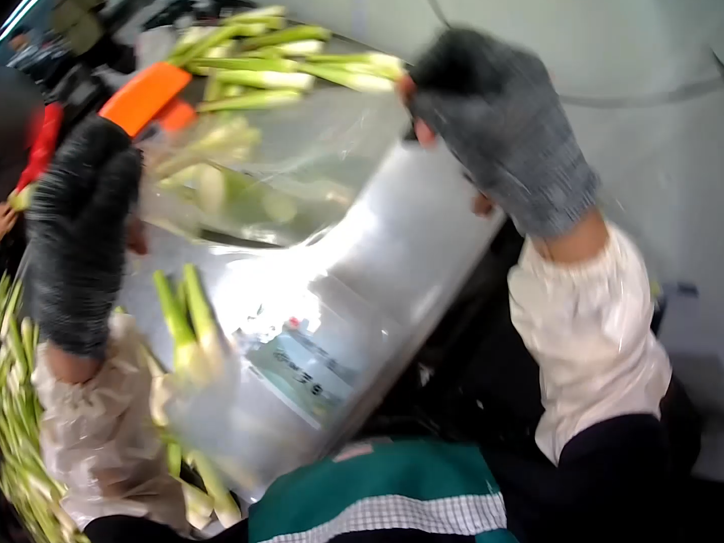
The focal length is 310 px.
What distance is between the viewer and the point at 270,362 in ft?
1.567

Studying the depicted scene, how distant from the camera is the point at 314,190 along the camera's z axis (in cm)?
23.8

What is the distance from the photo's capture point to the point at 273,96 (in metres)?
0.588

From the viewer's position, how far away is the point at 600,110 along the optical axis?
42.3 cm

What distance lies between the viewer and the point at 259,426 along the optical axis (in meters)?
0.434

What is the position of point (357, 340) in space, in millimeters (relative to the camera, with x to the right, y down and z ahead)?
(-8, 112, 495)

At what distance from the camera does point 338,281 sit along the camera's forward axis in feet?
1.728

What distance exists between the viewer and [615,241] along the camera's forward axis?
0.132 metres

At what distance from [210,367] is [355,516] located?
37.8cm

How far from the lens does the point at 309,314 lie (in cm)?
51.6

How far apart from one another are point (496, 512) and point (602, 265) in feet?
0.630

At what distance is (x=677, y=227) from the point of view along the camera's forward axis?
1.228 feet

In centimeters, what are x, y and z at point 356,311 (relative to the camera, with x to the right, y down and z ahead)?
(-1.0, 6.5, 50.7)

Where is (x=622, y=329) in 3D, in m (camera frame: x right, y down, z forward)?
(0.165, 0.036, 0.144)

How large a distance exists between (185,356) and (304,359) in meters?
0.210
